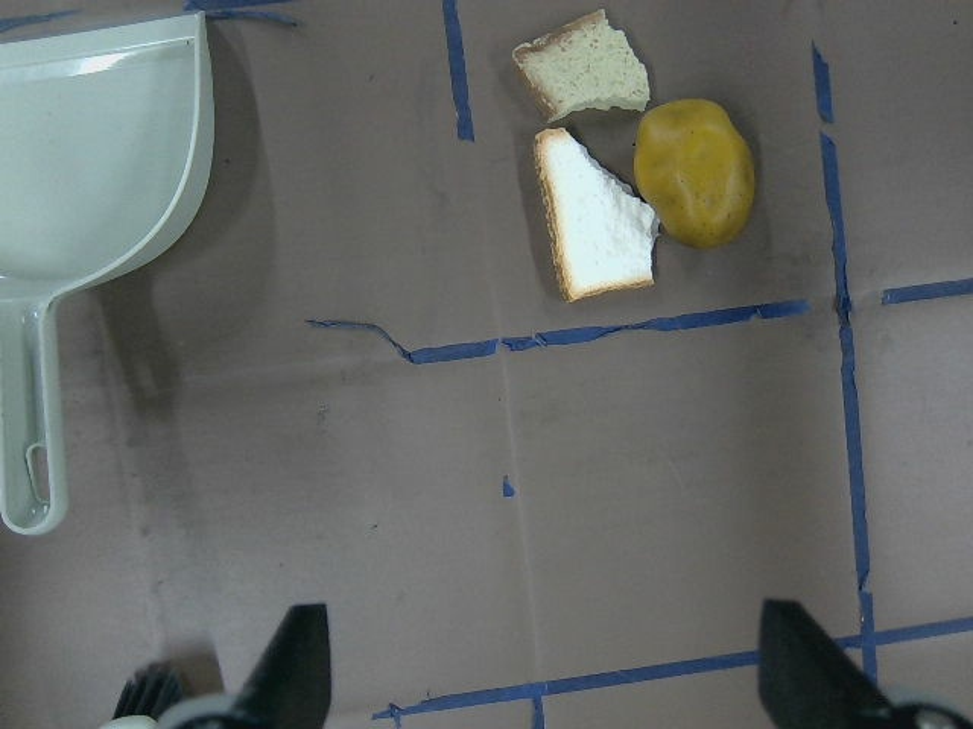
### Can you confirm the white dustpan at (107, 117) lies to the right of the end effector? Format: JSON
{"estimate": false}

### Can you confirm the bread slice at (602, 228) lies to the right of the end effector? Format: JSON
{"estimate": true}

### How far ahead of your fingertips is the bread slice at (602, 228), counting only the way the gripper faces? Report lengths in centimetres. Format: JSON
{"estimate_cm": 30.3}

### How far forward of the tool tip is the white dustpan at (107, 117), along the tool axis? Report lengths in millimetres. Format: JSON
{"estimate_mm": 303}

